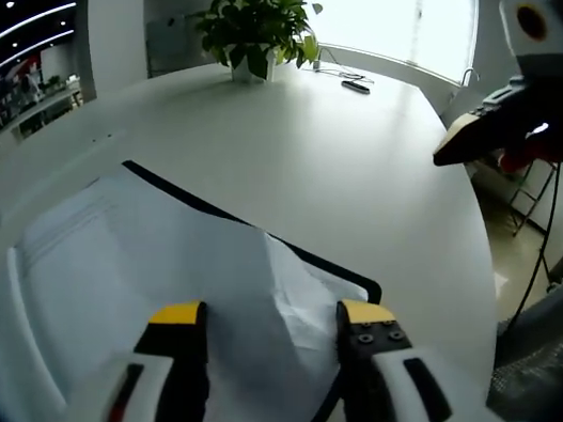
- So is the surface at (382, 284) further from the camera than 29 centimeters, would you say? (Y/N)
- N.
- Guess how far the surface at (288, 305) is from the lens.
- 11.4 centimeters.
- which of the surface at (206, 315) and the surface at (188, 61) does the camera see from farther away
- The surface at (188, 61).
